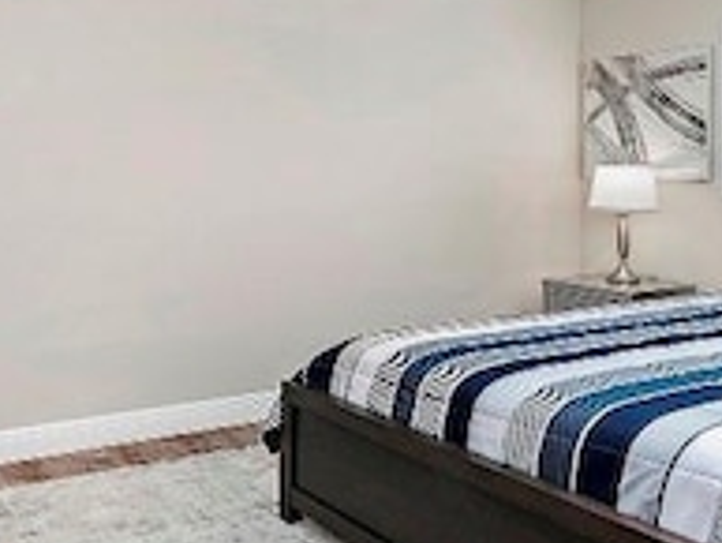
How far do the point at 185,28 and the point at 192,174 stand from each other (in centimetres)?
70

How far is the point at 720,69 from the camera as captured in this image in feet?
17.2

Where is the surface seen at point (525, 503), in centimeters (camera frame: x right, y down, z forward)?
(42, 57, 264)

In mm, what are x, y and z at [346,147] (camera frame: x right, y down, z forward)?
(-65, -668, 5399)

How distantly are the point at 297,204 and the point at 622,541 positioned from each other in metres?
3.21

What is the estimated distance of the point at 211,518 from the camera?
3.89 meters

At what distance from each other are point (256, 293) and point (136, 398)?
76 centimetres

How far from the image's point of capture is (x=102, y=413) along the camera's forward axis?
15.9ft

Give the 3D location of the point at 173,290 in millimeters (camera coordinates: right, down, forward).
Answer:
(-867, 67, 4960)

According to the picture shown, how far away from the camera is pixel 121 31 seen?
4683mm

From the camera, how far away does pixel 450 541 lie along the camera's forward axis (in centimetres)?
298

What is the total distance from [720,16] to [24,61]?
3470mm

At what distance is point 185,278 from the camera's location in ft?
16.4

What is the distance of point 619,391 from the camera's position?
9.16ft

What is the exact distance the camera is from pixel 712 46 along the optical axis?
5274mm

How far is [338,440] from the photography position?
353 centimetres

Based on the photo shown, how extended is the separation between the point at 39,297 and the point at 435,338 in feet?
6.57

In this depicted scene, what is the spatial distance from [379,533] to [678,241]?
305cm
